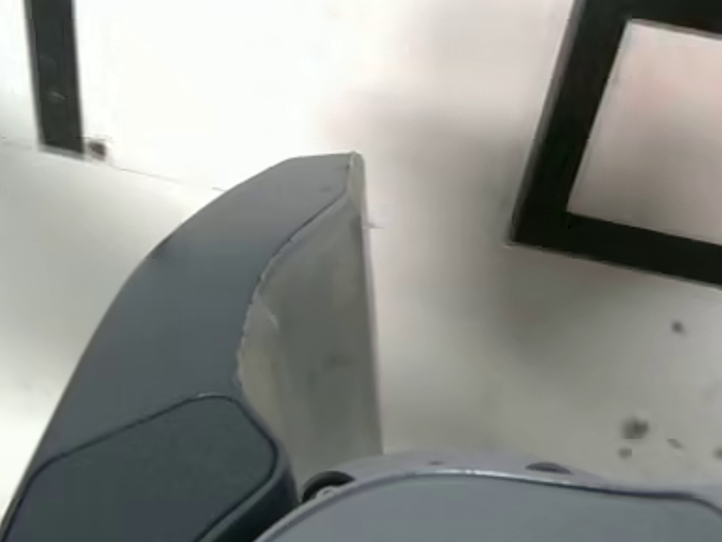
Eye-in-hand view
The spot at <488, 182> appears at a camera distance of 27 cm.
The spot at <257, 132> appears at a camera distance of 27 cm.
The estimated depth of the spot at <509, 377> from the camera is 31 cm.
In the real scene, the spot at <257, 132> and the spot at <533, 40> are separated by 10 cm, point to point.
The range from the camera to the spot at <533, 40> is 24 cm.
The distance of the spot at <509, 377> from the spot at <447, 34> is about 15 cm.
